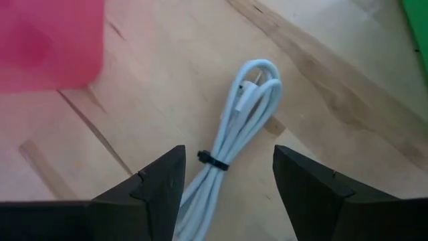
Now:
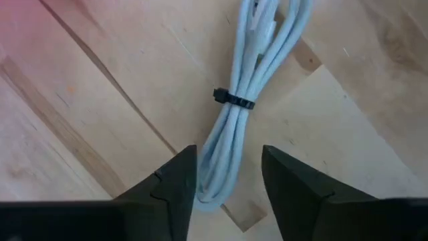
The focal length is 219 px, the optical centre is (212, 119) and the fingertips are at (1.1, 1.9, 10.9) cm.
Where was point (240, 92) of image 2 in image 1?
[219, 157]
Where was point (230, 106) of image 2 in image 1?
[210, 167]
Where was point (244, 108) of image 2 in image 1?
[221, 170]
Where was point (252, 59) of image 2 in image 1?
[232, 133]
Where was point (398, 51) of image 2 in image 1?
[346, 114]
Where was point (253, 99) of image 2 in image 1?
[228, 163]
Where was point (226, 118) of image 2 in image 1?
[205, 175]
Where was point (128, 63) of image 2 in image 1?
[126, 137]
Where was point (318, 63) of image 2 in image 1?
[283, 128]
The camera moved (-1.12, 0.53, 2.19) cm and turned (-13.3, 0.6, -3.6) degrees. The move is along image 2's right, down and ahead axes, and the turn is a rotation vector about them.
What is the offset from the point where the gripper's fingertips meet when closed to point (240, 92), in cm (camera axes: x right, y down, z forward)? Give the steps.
Match in image 1: (219, 157)
Lens distortion: small
With the camera's turn undone = (219, 157) rotated by (13.3, -0.6, 3.6) degrees = (216, 106)
Shift in x = 216 - 240 = -24 px
Pixels from centre = 216 - 212 = 4 px
Depth = (focal length · move right - pixels from centre · move ahead) / shift = (219 · (-1.12) - 4 · 2.19) / (-24) = (-245.28 - 8.76) / (-24) = -254.04 / (-24) = 10.6 cm
Right of the camera = (x - centre x) · depth / focal length = (240 - 212) · 10.6 / 219 = 1.4 cm
Down from the camera = (y - centre y) · depth / focal length = (92 - 119) · 10.6 / 219 = -1.3 cm
Offset = (right, down, depth) - fingertips = (1.4, -1.3, 10.6) - (1.1, 1.9, 10.9) = (0.3, -3.2, -0.3) cm
Would the fingertips close on that exact spot? no
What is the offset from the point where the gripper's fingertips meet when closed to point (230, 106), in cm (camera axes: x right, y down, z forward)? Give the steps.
Match in image 1: (210, 167)
Lens distortion: small
With the camera's turn undone = (210, 167) rotated by (13.3, -0.6, 3.6) degrees = (206, 115)
Shift in x = 206 - 230 = -24 px
Pixels from centre = 206 - 212 = -6 px
Depth = (focal length · move right - pixels from centre · move ahead) / shift = (219 · (-1.12) - (-6) · 2.19) / (-24) = (-245.28 - (-13.14)) / (-24) = -232.14 / (-24) = 9.7 cm
Right of the camera = (x - centre x) · depth / focal length = (230 - 212) · 9.7 / 219 = 0.8 cm
Down from the camera = (y - centre y) · depth / focal length = (106 - 119) · 9.7 / 219 = -0.6 cm
Offset = (right, down, depth) - fingertips = (0.8, -0.6, 9.7) - (1.1, 1.9, 10.9) = (-0.3, -2.5, -1.2) cm
Would the fingertips close on that exact spot? no
